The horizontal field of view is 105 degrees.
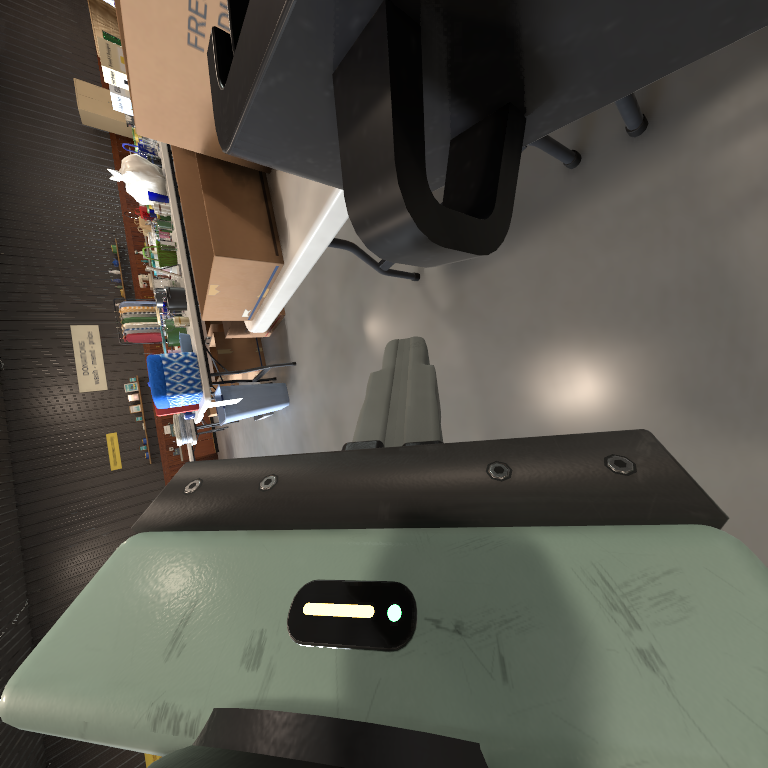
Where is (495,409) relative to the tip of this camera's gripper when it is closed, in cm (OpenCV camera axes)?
(39.9, 10.9, 92.2)

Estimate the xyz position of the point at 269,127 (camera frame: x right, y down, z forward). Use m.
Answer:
(-0.061, -0.136, 0.154)

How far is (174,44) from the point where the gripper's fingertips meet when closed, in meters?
0.525

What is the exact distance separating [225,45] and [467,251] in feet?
0.645

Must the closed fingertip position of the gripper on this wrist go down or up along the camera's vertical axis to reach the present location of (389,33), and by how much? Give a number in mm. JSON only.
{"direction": "up", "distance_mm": 101}

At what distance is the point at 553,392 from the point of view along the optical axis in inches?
35.65

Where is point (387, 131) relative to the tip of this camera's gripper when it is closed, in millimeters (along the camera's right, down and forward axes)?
(-11, -75, -47)

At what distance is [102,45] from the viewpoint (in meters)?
2.204

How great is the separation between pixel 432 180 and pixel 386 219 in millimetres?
127

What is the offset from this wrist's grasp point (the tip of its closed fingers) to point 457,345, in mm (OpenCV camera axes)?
(284, -140, 1021)

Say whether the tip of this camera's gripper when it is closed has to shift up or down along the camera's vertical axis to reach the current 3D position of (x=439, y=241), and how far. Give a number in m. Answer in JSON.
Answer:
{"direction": "up", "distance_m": 0.046}

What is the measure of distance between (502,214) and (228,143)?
0.163 meters

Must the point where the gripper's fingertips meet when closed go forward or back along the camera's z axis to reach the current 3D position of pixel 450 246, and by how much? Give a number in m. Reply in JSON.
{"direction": "back", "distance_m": 0.023}

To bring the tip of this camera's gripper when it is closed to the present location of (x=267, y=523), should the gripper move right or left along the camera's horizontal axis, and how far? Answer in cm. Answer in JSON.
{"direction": "left", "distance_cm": 3.6}

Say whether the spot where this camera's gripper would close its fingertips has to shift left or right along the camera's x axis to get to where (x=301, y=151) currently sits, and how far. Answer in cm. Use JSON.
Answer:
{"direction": "left", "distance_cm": 6.2}

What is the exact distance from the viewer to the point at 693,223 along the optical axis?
2.074 ft

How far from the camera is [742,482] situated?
2.050ft

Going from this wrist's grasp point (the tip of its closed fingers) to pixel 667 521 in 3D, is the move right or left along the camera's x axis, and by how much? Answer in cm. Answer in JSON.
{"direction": "right", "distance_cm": 3.0}

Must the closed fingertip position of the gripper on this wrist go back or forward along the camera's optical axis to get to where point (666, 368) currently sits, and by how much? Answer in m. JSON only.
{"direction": "forward", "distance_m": 0.544}

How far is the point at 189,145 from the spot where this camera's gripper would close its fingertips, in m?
0.599
